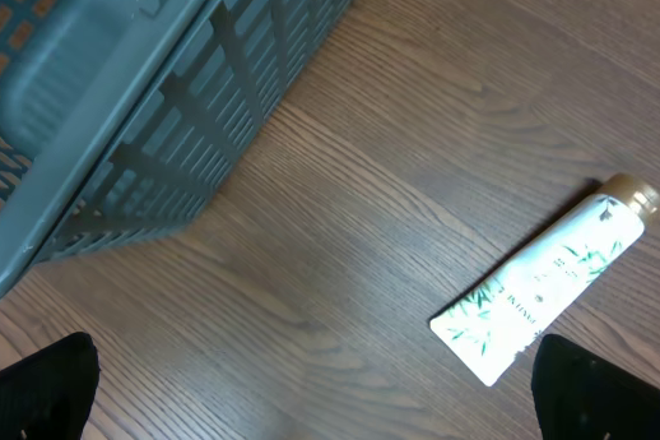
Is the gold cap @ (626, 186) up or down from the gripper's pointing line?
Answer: Down
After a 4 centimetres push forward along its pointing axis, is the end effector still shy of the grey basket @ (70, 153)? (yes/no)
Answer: Yes
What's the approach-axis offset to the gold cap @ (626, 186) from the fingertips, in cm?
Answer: 25.1 centimetres
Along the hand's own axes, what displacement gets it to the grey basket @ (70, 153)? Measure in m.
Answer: Left 0.079 metres; up 0.029 metres; forward 0.062 metres
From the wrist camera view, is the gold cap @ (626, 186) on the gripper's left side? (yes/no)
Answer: No
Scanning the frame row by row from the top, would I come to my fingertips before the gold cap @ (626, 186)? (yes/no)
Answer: No
